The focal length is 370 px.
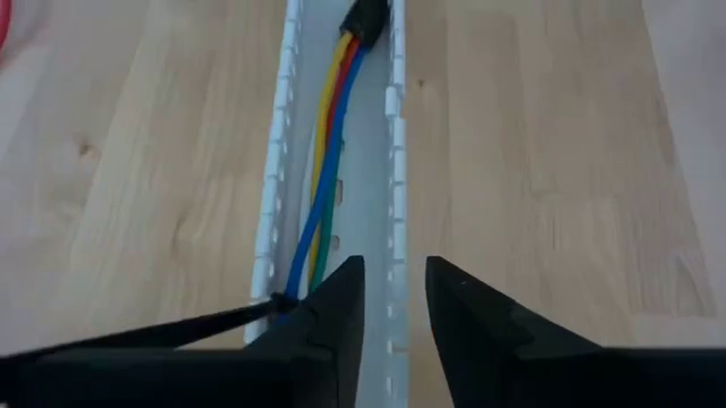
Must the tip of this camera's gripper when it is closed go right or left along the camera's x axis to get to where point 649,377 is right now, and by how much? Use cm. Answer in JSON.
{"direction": "right", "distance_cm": 1.8}

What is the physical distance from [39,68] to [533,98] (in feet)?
0.88

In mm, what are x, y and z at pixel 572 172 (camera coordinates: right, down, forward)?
(110, -18, 194)

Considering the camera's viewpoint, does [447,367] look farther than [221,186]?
No

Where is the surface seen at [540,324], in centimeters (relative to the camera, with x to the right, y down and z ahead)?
(3.1, 2.1, 6.5)

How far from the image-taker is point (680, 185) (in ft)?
0.65

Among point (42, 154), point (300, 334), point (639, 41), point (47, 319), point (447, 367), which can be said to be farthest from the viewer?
point (639, 41)

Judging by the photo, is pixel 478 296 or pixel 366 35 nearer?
pixel 478 296

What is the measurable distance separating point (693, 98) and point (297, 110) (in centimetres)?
23.2

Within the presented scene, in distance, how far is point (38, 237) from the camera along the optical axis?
0.537ft

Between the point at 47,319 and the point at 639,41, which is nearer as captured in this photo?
the point at 47,319

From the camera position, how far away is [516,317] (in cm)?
6.8

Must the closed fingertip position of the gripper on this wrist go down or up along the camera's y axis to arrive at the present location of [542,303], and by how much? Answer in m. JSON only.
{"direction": "down", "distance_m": 0.026}

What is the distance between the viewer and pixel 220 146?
184mm

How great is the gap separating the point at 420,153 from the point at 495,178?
0.04 meters

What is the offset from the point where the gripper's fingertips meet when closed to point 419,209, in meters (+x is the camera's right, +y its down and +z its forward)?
(0.016, -0.018, 0.072)

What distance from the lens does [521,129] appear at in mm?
200

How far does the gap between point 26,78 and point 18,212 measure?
0.243 feet

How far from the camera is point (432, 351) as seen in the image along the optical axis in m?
0.16

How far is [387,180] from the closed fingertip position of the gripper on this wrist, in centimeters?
8.1

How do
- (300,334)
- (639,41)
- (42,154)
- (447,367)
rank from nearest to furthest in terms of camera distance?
(300,334), (447,367), (42,154), (639,41)

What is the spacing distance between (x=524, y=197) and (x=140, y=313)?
188 mm

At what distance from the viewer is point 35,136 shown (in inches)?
7.03

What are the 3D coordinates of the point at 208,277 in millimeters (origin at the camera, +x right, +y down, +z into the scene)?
(-71, 31, 164)

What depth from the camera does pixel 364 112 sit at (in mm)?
196

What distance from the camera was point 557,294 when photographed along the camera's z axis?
0.568ft

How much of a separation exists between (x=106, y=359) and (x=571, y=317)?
185mm
